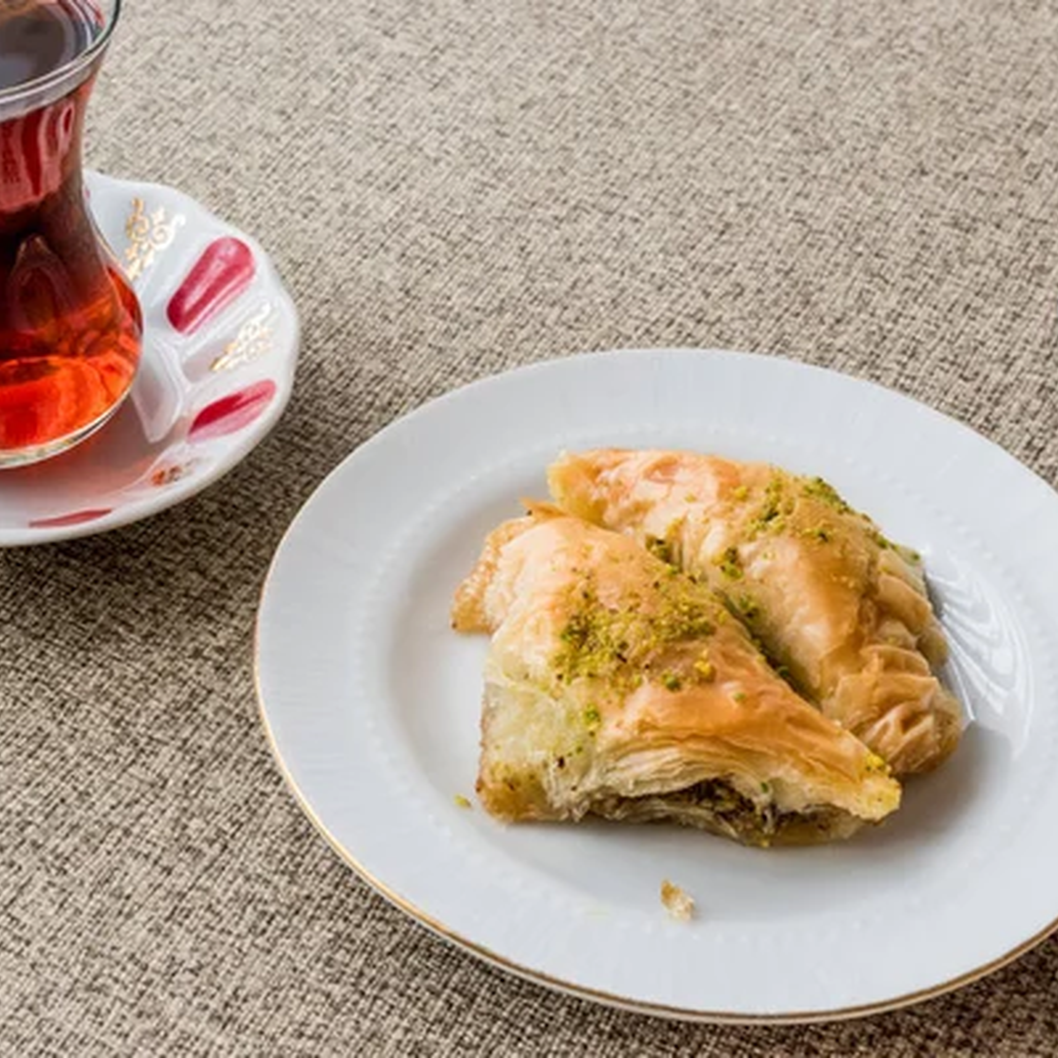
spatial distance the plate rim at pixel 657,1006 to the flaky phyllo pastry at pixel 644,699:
6 centimetres.
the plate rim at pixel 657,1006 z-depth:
50 centimetres.
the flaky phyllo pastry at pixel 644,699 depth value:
53 centimetres.
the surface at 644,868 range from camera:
53 centimetres.
